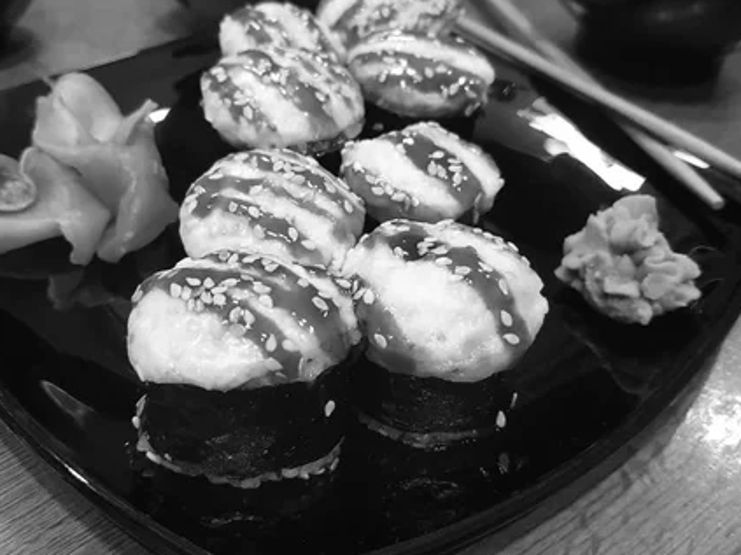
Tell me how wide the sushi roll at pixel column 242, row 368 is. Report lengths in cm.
5.0cm.
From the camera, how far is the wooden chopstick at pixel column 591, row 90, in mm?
404mm.
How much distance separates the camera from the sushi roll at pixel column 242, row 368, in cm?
26.9cm.
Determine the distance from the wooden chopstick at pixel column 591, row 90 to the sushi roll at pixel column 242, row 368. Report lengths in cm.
18.2cm.
